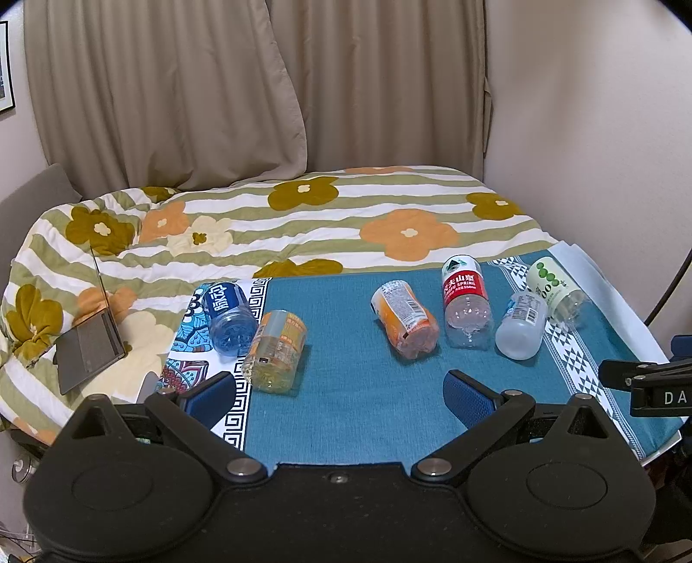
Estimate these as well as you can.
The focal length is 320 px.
I need the actual distance from the floral quilt at x=302, y=216 to the green-dot cup at x=558, y=287, not the on-screen one.
=> around 81.6 centimeters
Please tell me the depth of the orange cup at x=404, y=320 as seen from the camera.
=> around 35.1 centimeters
Distance of the blue-label cup at x=227, y=318 from the lens?
=> around 36.0 centimeters
Using depth, how far is the teal cloth at x=355, y=389 from the open laptop at x=93, y=338?
=> around 73.6 centimeters
how far apart the orange cup at x=404, y=320 and the patterned mat at x=194, y=346
=> around 27.9 centimeters
Does the camera see the floral quilt at x=302, y=216 at a greater distance than the white cup at x=521, y=325? Return a boolean.
=> true
Please compare the point at x=402, y=381 and the patterned mat at x=194, y=346 and say which is nearer to the camera.
=> the point at x=402, y=381
Calculate the distance from the red-label cup at x=466, y=303 to the blue-label cup at x=227, y=318.
=> around 28.2 centimeters
